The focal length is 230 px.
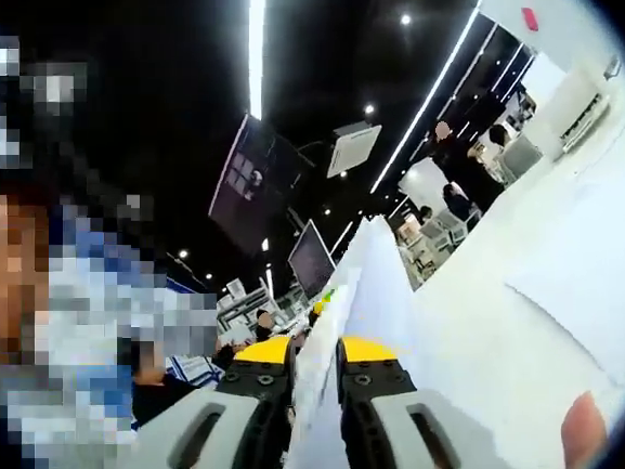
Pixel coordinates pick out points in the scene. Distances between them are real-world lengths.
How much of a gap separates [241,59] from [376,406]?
7.921ft

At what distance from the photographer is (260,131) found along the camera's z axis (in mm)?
774

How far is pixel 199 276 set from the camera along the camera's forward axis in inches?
175.40

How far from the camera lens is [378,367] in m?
0.076

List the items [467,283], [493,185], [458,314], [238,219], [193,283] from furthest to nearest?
[193,283] → [493,185] → [238,219] → [467,283] → [458,314]

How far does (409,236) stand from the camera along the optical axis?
4761 millimetres

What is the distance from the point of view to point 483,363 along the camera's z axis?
0.445 ft

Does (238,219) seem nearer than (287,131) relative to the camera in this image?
Yes

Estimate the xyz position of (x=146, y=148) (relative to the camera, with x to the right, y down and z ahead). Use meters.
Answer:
(-1.727, -0.895, 1.791)

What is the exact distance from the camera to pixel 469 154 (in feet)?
5.431

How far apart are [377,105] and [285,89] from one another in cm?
170.6

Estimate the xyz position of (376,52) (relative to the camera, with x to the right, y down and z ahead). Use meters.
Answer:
(0.829, -2.382, 2.187)

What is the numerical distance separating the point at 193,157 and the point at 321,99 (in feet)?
5.720

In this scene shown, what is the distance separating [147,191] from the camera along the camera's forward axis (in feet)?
7.207

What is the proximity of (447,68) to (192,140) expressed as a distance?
13.520ft

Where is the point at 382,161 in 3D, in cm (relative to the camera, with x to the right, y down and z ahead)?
(155.6, -161.1, 470.8)

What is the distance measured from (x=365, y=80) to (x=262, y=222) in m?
2.829

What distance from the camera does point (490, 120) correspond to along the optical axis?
1.958 m

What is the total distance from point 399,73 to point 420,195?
3.329 meters

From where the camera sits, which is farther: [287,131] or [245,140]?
[287,131]

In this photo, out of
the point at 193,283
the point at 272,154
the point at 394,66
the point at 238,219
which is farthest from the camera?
the point at 193,283

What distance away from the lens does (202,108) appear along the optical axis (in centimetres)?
184.6

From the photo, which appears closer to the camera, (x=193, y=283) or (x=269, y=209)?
(x=269, y=209)
